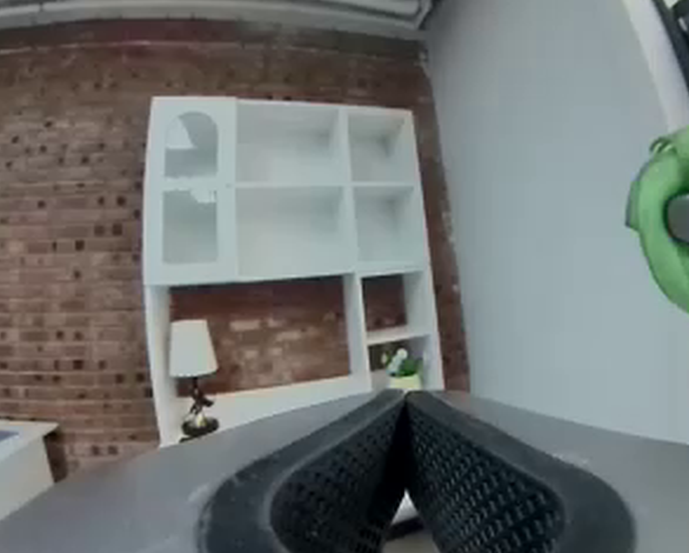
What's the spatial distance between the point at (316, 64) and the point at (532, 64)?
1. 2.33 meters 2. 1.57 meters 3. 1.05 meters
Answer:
3
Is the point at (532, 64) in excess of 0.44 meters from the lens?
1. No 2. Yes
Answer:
2
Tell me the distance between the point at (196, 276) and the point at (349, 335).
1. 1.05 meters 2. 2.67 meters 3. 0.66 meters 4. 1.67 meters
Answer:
3
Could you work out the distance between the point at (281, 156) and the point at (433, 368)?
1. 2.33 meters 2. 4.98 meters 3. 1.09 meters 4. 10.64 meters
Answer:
3
